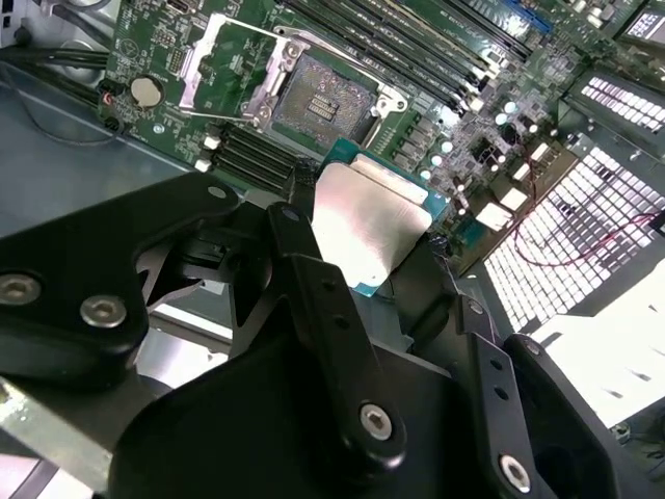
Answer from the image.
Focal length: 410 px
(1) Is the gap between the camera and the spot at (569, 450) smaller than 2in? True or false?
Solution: false
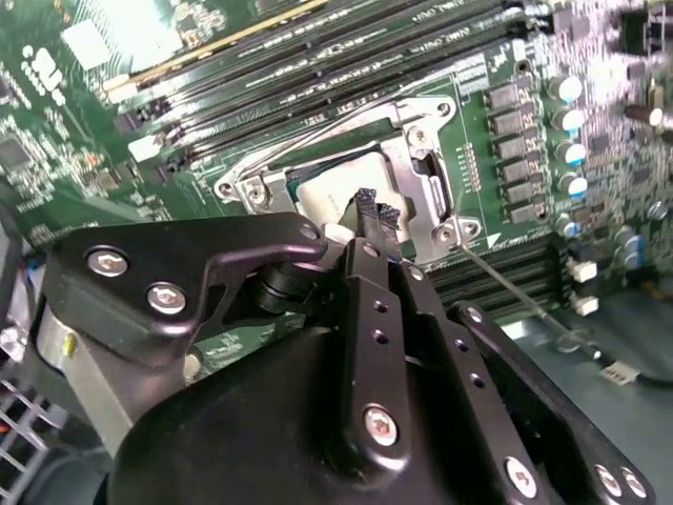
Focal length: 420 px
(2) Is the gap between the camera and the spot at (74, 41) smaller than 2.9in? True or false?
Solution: false
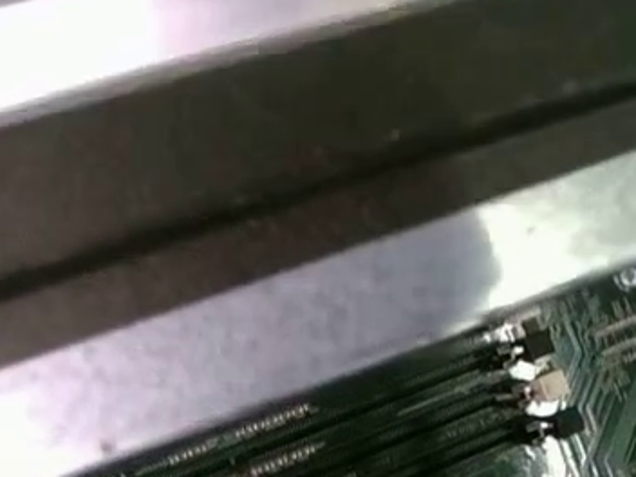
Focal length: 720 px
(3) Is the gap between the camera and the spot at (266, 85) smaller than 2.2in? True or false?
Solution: true
